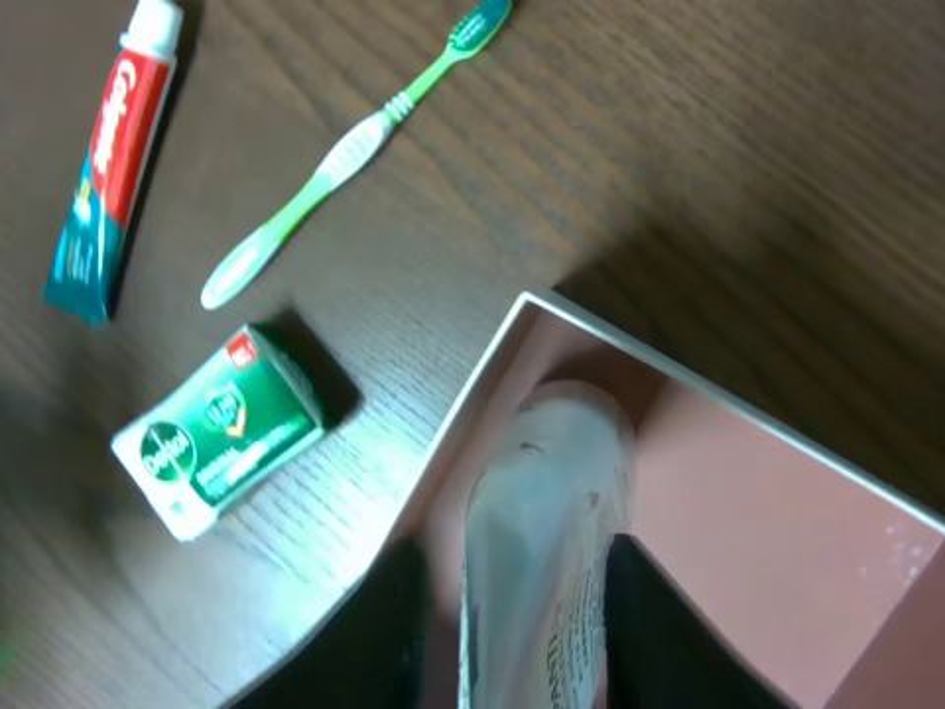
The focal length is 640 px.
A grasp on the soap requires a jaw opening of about 0.051m.
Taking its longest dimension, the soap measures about 0.087m.
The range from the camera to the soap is 0.262m.
